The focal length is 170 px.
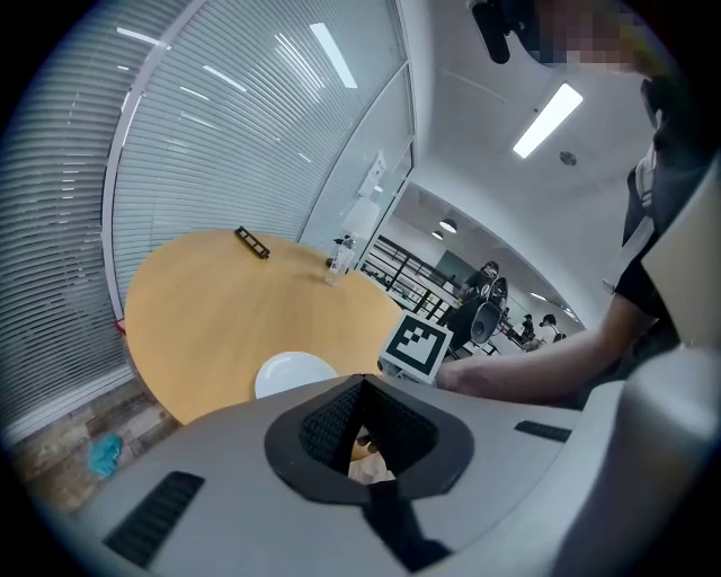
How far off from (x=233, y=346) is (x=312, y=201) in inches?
42.09

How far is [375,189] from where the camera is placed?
5.889 ft

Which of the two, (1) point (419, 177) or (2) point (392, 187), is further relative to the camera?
(1) point (419, 177)

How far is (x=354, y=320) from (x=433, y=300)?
261.1cm

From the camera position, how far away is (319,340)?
0.382 metres

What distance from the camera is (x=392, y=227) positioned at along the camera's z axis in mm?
4138

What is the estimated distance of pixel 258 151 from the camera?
53.6 cm

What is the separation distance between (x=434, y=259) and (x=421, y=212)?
48.10 inches

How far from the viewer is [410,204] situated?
3838mm

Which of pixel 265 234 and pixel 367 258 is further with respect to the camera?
pixel 367 258

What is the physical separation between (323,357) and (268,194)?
0.828m

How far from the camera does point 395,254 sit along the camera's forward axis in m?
3.710

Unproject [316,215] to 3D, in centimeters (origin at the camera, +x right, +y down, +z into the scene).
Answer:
(-33.7, -55.0, 118.0)

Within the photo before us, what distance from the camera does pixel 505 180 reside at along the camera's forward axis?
2.206 metres

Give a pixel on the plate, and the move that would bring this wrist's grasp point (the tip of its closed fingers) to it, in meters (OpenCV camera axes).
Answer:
(296, 373), offset (-0.124, 0.097, 0.167)

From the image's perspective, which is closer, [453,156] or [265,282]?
[265,282]

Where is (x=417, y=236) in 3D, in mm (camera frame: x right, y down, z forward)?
(1405, -1354, 4056)

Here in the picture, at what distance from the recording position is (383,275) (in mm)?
3526
